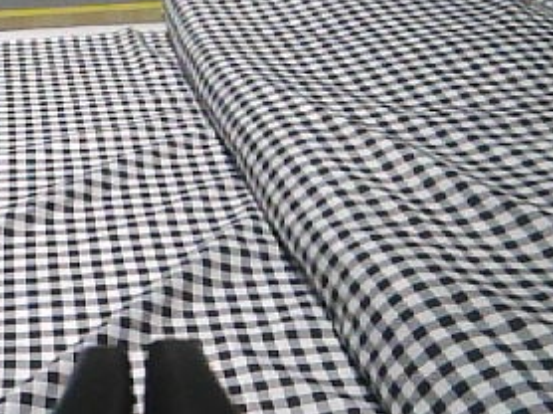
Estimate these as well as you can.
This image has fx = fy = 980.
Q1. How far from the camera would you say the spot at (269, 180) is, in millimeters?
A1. Looks like 991 mm.

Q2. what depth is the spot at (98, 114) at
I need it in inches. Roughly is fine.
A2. Depth: 48 in.

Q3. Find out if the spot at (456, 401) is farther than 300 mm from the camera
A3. yep

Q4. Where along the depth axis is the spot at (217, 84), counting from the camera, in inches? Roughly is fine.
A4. It's roughly 46 in from the lens.

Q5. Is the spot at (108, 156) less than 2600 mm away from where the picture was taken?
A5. yep

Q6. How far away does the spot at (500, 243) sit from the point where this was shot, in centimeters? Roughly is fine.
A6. Close to 85 cm.

